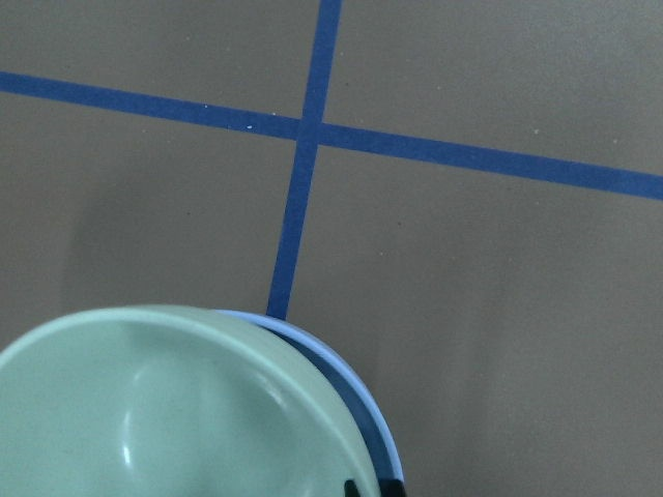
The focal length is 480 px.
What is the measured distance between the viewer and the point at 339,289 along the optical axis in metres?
0.221

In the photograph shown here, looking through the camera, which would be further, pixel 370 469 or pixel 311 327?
pixel 311 327

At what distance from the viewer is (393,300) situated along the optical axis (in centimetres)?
21.8

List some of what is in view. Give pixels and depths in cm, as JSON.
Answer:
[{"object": "green bowl", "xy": [155, 413], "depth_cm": 19.2}]

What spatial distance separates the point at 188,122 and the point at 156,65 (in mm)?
32

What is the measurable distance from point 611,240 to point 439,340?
0.278ft

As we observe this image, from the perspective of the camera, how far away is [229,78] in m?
0.226

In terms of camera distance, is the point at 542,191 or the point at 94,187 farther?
the point at 94,187

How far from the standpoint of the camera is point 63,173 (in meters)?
0.240

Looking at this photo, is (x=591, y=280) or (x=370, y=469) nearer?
(x=370, y=469)

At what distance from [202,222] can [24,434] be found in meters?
0.110

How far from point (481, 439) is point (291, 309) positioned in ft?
0.340

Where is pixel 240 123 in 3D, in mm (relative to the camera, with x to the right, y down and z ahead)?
(-43, -58, 225)

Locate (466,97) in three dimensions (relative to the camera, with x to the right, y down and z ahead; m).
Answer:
(0.059, -0.066, 0.210)

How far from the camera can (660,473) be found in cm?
20.4

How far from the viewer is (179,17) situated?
0.228 meters

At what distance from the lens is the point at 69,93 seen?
23.8 centimetres

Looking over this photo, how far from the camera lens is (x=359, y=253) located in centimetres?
21.9
